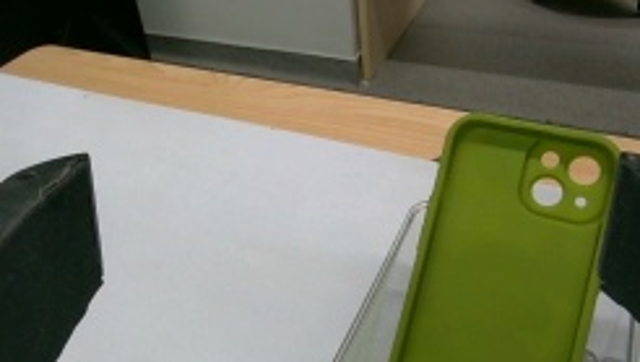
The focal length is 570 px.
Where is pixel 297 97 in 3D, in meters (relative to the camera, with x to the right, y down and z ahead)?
(-0.021, -0.080, 0.536)

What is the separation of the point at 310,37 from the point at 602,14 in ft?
3.260

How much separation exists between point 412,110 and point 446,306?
0.268 meters

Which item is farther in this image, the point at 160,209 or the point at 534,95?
the point at 534,95

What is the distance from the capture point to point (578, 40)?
1756mm

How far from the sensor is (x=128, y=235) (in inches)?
15.18

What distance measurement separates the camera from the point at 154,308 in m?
0.336

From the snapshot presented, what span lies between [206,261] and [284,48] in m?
1.437

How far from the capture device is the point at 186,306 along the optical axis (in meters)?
0.335

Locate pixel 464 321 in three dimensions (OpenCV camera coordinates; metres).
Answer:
(0.064, 0.062, 0.257)

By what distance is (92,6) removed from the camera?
1.527m

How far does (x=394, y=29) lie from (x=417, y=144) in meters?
1.418

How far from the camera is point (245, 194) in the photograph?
0.406 m

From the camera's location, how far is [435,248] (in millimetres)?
266

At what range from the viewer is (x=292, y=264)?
0.351m

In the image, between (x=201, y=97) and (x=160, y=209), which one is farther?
(x=201, y=97)

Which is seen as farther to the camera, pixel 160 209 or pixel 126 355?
pixel 160 209

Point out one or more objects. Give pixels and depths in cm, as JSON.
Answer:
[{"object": "green phone case", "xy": [508, 285], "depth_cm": 25.4}]
